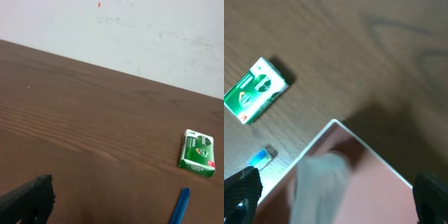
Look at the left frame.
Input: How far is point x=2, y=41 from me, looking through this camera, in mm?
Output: 667 mm
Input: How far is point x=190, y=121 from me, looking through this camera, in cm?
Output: 45.0 cm
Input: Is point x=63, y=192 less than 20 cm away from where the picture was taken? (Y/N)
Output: N
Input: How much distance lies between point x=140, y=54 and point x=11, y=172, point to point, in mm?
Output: 437 mm
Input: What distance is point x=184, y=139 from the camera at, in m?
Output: 0.359 m
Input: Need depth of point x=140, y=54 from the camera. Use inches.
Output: 22.8 in
